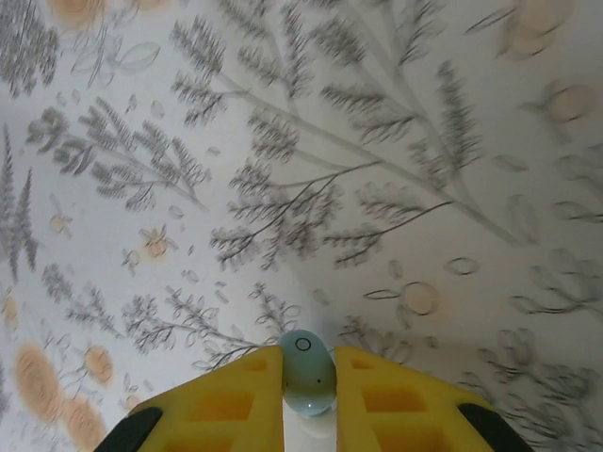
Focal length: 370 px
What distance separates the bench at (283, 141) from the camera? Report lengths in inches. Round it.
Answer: 4
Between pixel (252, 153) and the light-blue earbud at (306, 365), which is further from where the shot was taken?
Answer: pixel (252, 153)
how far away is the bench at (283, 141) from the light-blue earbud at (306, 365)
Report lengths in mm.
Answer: 63
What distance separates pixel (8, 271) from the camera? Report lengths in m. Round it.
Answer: 0.19
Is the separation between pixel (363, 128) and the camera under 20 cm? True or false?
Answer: True.
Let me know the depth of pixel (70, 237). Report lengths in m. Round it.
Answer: 0.16
